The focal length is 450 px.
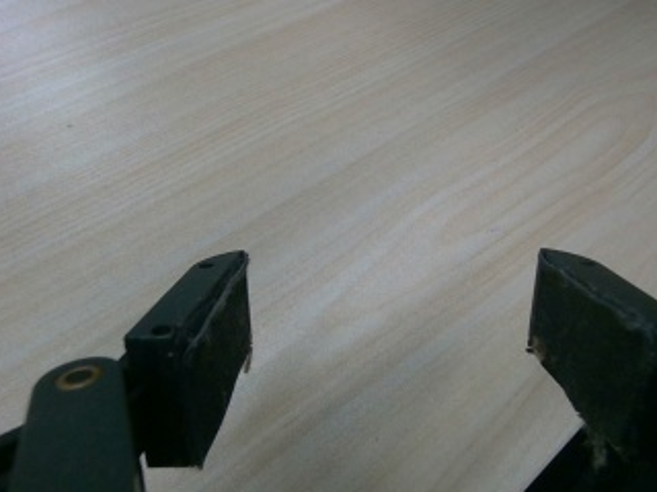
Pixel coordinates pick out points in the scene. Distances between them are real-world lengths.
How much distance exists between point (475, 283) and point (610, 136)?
0.313ft

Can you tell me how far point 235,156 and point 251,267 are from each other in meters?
0.046

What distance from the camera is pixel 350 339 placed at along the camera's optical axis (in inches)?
5.12

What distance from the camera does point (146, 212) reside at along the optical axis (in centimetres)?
15.1

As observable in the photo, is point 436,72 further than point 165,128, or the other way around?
point 436,72

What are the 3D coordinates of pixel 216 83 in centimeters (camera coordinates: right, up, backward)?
(-4.5, 6.6, -18.3)

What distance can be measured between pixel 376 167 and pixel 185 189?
6.7 centimetres

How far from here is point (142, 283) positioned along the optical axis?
0.451 ft

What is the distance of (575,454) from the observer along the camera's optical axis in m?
0.116

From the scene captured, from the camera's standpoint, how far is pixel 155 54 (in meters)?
0.190

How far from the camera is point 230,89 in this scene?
0.181m

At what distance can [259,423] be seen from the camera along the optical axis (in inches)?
4.66

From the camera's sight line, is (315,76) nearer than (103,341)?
No

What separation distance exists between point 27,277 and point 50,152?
0.162 ft

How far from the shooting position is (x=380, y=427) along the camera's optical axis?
0.387 ft

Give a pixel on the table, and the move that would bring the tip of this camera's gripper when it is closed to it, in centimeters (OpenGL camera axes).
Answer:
[333, 134], offset (-1.5, 5.0, -5.7)

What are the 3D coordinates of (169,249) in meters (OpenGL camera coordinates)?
(-0.050, -0.001, -0.144)

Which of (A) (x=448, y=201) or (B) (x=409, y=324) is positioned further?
(A) (x=448, y=201)
